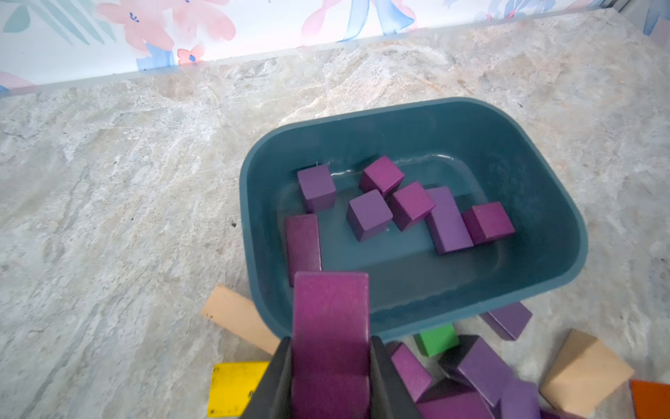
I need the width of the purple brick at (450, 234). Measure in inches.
1.2
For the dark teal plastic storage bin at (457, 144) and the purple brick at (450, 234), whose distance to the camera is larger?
dark teal plastic storage bin
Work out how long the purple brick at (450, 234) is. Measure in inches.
2.3
